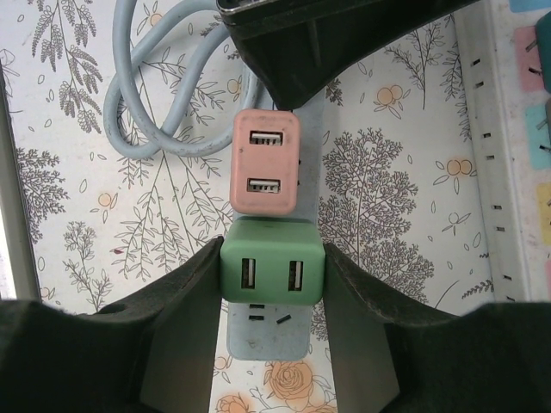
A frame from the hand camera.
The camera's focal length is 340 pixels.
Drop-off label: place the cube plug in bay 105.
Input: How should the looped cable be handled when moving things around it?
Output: Keep the gripper clear of the loops so the cable does not get snagged or pulled.
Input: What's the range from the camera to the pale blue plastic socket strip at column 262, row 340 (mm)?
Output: approximately 176 millimeters
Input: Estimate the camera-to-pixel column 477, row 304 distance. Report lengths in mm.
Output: approximately 214 millimeters
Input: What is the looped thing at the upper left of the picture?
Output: A grey-blue cable
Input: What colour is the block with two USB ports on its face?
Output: It is a salmon pink colour.
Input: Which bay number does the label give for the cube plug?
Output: The label says the cube plug goes in bay 105.
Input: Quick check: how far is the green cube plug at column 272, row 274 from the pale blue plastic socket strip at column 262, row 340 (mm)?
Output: approximately 70 millimeters
